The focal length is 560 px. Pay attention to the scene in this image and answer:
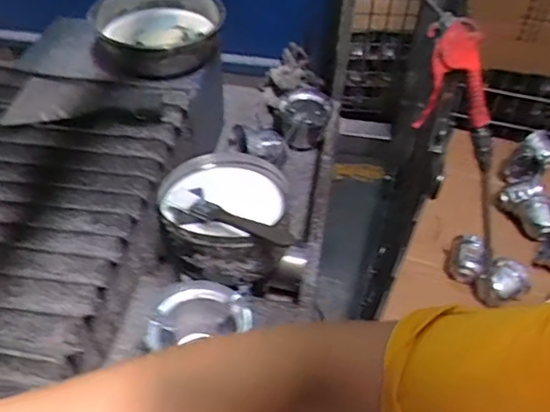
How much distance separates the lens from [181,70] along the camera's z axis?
0.770m

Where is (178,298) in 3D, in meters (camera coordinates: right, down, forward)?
(-0.093, 0.089, 0.537)

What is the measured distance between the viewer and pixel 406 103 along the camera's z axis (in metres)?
0.950

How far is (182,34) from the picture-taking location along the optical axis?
0.812 meters

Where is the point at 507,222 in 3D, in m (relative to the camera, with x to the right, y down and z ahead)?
(0.524, 0.037, 1.275)

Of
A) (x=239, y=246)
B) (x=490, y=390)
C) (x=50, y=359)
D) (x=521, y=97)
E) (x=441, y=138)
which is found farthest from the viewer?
(x=521, y=97)

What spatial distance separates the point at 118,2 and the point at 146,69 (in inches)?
5.27

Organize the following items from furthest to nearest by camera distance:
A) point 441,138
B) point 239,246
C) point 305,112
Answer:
point 305,112 → point 239,246 → point 441,138

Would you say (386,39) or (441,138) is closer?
(441,138)

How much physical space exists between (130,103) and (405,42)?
1116mm

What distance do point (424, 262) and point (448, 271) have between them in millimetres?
73

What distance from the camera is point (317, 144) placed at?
96.8 cm

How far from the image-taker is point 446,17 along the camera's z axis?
23.92 inches

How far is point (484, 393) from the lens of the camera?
259 millimetres

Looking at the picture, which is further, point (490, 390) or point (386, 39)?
point (386, 39)

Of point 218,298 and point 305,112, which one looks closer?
point 218,298

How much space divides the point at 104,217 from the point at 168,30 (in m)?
0.355

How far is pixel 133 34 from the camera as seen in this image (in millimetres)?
801

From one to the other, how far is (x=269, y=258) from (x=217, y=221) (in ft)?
0.244

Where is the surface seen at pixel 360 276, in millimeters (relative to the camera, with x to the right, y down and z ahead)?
(214, 176, 1406)

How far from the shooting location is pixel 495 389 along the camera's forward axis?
25.7 centimetres

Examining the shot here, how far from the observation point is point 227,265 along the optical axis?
2.089 feet

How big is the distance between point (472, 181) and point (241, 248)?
930 mm
